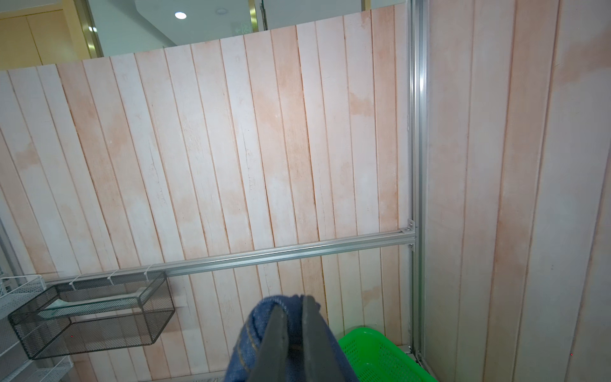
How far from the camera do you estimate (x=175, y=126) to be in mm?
579

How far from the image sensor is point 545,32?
11.35 inches

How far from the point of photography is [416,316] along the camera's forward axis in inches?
26.72

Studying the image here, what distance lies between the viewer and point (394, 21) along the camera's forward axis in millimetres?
519

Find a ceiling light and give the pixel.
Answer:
(180, 15)

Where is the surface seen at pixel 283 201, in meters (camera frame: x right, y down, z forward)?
(-0.031, 0.033, 0.622)

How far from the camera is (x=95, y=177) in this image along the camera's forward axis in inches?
23.69

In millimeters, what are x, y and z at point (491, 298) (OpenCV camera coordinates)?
(403, 208, 434)

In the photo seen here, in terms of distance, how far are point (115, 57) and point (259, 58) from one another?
366mm

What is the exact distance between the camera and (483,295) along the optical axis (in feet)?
1.481

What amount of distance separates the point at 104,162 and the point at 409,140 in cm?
84.1

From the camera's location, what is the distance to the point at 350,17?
517 millimetres

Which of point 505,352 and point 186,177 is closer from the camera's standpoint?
point 505,352

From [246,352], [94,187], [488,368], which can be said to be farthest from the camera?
[94,187]

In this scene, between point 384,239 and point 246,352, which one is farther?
point 384,239

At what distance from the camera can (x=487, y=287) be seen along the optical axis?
1.440 ft

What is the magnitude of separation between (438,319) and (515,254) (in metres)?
0.337

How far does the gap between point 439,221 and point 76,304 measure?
964 mm
